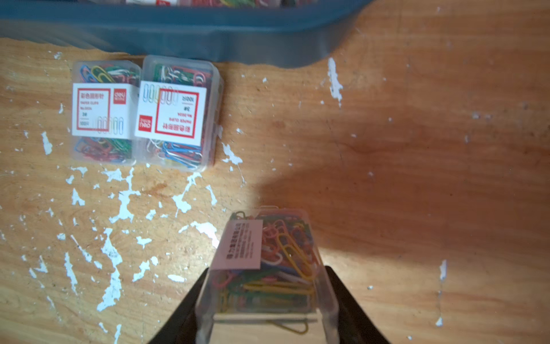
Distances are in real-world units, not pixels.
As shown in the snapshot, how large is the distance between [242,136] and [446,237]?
15.5cm

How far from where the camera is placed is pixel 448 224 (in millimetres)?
128

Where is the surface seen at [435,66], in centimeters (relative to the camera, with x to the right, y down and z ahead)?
(11.0, -6.3, 12.7)

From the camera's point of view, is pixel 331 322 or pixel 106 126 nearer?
pixel 331 322

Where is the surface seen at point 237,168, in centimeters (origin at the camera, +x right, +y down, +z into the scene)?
(-2.5, 0.0, 15.0)

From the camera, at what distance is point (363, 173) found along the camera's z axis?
136 mm

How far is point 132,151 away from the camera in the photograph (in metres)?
0.137

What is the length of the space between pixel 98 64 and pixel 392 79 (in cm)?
20.9

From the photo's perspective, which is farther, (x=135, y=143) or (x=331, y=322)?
(x=135, y=143)

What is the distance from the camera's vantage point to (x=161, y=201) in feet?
0.527

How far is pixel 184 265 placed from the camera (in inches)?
6.22

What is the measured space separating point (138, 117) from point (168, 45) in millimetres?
50

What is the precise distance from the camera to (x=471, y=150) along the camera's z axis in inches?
4.92

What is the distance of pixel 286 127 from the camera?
0.470 feet

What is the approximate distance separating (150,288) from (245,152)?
0.441ft

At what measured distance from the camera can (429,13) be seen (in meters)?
0.127
